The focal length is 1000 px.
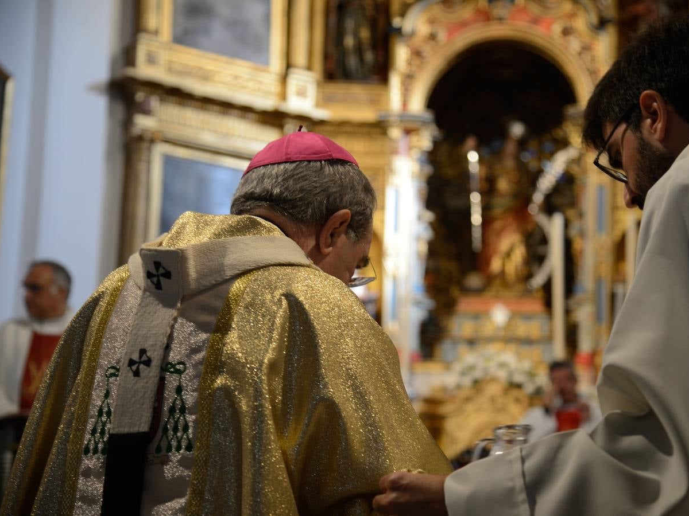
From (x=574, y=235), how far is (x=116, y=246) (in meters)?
3.96

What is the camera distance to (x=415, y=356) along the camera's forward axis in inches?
342

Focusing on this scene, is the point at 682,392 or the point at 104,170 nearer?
the point at 682,392

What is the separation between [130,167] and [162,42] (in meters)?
1.13

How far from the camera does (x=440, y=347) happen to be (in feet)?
29.6

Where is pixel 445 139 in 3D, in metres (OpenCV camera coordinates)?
(1.00, -1.17, 9.91)

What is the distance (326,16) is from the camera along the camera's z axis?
960cm

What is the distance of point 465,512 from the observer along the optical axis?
5.63 ft

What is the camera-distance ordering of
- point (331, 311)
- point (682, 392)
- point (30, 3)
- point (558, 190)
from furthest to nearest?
point (558, 190) → point (30, 3) → point (331, 311) → point (682, 392)

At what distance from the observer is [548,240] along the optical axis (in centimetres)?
926

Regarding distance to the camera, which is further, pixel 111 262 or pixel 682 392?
pixel 111 262

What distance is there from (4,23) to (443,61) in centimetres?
390

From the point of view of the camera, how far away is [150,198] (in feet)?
26.7

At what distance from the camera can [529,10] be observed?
370 inches

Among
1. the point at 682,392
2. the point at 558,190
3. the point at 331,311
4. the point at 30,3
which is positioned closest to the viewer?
the point at 682,392

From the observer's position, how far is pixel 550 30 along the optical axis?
929cm

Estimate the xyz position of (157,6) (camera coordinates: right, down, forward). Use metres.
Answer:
(-1.57, -2.10, 8.41)

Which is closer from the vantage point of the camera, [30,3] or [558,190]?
[30,3]

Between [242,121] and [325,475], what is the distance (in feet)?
23.4

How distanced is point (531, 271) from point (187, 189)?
326cm

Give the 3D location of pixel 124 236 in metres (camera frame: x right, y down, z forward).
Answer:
(-1.76, -0.17, 8.03)

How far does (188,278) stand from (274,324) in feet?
0.65

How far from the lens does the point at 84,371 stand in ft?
6.68
